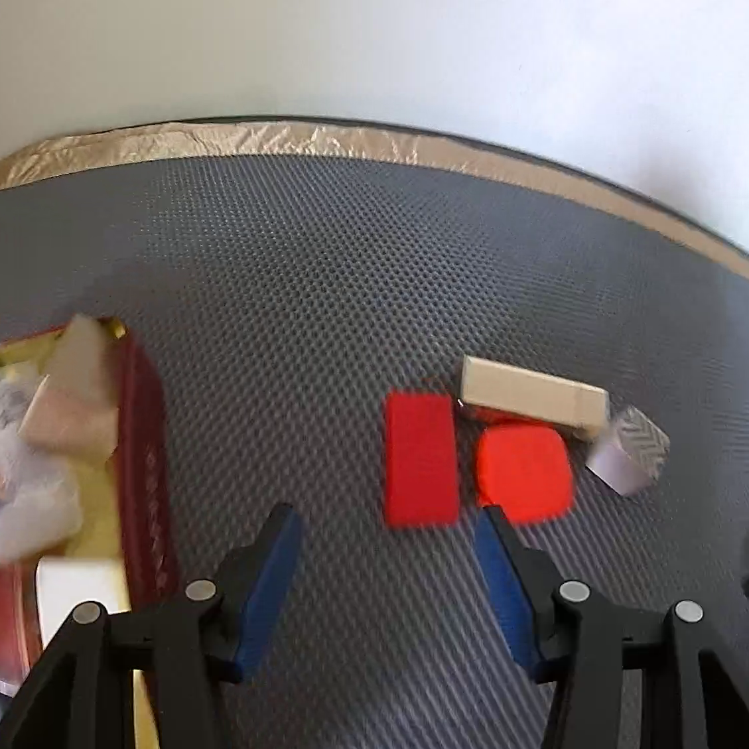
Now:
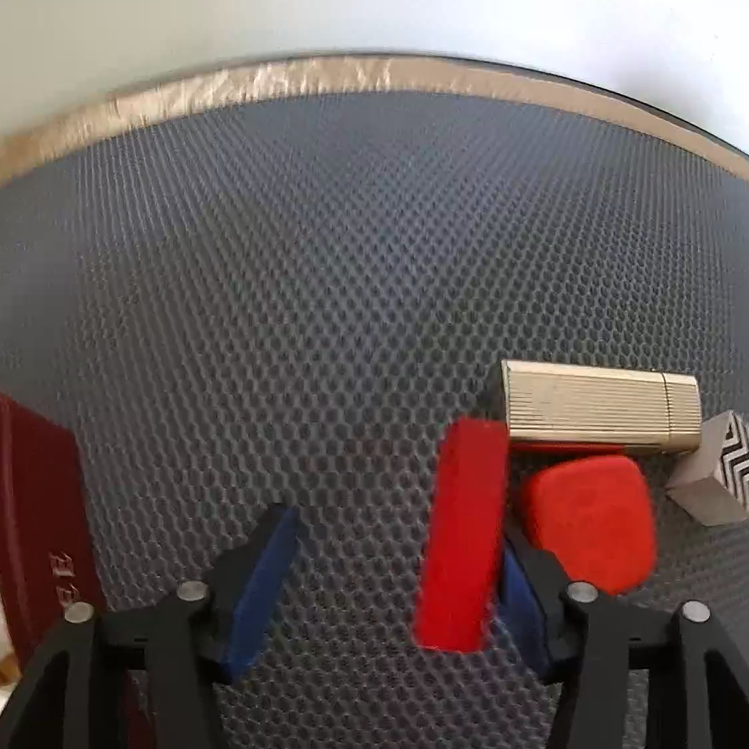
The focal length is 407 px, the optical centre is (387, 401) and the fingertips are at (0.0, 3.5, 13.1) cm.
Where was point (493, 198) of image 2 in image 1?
[482, 254]
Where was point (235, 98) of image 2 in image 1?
[296, 149]
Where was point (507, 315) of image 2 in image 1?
[482, 334]
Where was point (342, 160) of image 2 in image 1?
[372, 215]
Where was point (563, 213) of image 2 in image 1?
[536, 270]
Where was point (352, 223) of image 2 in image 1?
[378, 258]
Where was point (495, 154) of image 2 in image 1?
[489, 223]
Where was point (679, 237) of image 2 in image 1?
[633, 293]
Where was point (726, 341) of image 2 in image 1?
[659, 367]
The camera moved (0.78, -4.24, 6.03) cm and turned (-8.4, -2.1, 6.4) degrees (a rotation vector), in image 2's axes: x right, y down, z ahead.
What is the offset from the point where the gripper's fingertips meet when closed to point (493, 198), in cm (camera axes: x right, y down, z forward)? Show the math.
In image 1: (482, 254)
Lens distortion: too large to triangulate
Depth ≈ 17.2 cm
Right of the camera ≈ 5.0 cm
Down from the camera ≈ -9.7 cm
From the fingertips = (right, down, depth) − fingertips = (5.0, -9.7, 17.2) − (0.0, 3.5, 13.1) = (5.0, -13.2, 4.1) cm
Is that point where the fingertips would close? no
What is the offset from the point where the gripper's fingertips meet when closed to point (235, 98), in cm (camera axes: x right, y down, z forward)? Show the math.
In image 1: (296, 149)
Lens distortion: too large to triangulate
Depth ≈ 20.0 cm
Right of the camera ≈ -10.1 cm
Down from the camera ≈ -20.2 cm
From the fingertips = (right, down, depth) − fingertips = (-10.1, -20.2, 20.0) − (0.0, 3.5, 13.1) = (-10.1, -23.7, 6.9) cm
Is that point where the fingertips would close? no
